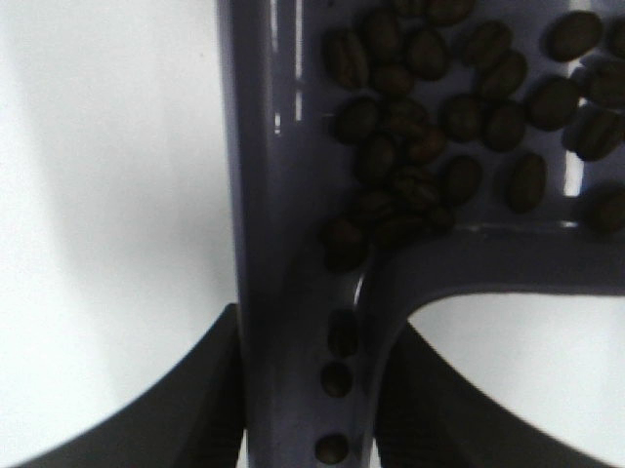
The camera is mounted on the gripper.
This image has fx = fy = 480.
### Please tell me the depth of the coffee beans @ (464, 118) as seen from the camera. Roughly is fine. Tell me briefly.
The camera sees the coffee beans @ (464, 118) at a depth of 11 centimetres.

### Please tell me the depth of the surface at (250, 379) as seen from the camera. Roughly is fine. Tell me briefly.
The camera sees the surface at (250, 379) at a depth of 14 centimetres.

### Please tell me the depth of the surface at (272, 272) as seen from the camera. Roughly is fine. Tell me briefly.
The camera sees the surface at (272, 272) at a depth of 13 centimetres.

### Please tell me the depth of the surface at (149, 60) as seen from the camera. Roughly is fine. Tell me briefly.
The camera sees the surface at (149, 60) at a depth of 12 centimetres.

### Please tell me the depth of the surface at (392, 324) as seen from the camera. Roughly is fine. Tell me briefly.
The camera sees the surface at (392, 324) at a depth of 10 centimetres.

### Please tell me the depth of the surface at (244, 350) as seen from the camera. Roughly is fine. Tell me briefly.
The camera sees the surface at (244, 350) at a depth of 11 centimetres.

